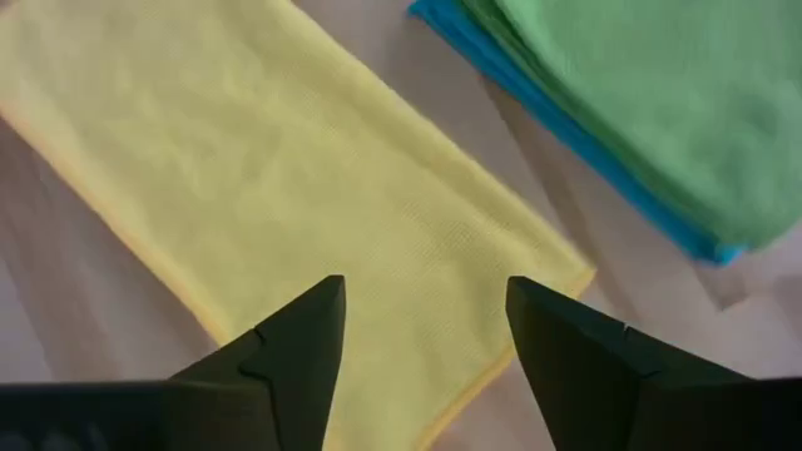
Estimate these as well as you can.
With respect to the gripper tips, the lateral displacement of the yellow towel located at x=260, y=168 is 80 mm to the left.
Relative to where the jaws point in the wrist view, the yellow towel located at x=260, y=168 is 11 mm up.
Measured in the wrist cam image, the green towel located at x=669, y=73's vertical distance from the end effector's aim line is 56 mm up.
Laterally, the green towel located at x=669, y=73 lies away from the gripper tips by 107 mm to the right.
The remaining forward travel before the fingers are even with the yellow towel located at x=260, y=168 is 105 mm.
